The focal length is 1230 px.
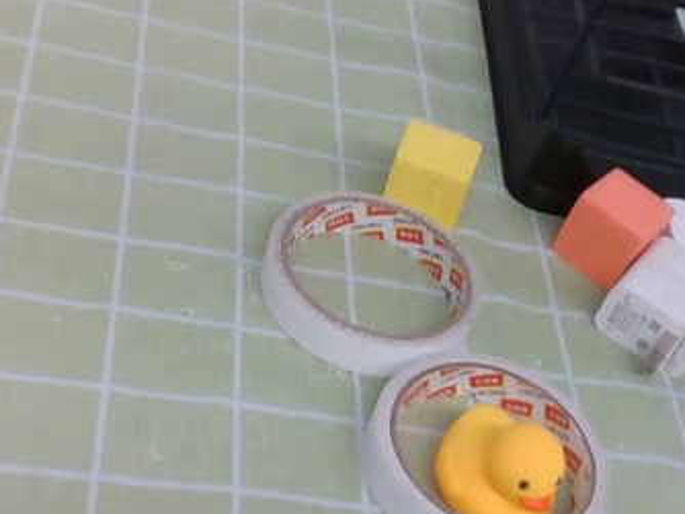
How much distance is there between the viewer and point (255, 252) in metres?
0.529

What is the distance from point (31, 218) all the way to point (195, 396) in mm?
107

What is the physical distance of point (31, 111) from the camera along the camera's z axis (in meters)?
0.555

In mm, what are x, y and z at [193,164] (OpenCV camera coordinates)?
(-66, -41, 561)

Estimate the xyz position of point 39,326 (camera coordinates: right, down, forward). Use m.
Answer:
(-0.112, 0.026, 0.467)

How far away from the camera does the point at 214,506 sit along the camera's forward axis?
42.9 centimetres

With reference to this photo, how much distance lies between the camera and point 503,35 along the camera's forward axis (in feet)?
2.230

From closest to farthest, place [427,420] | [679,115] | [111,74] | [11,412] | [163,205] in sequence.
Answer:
[11,412] < [427,420] < [163,205] < [111,74] < [679,115]

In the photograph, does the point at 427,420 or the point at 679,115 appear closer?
the point at 427,420

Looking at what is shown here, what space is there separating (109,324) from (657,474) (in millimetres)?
228

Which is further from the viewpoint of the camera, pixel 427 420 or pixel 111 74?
pixel 111 74

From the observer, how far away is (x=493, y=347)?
0.528 metres

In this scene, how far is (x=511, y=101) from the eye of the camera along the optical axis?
2.106ft

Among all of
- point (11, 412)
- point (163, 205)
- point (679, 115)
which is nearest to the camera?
point (11, 412)

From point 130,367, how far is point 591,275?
0.231 m

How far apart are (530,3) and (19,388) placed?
15.18 inches

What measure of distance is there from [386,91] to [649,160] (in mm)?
139

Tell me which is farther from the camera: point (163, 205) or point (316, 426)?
point (163, 205)

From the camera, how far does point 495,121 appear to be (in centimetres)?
65.4

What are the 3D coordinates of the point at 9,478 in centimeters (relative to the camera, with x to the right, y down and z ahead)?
(-11.0, 7.4, 41.5)

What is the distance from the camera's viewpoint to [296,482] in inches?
17.55

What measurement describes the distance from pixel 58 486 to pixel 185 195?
165 millimetres

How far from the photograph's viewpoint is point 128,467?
0.431 m
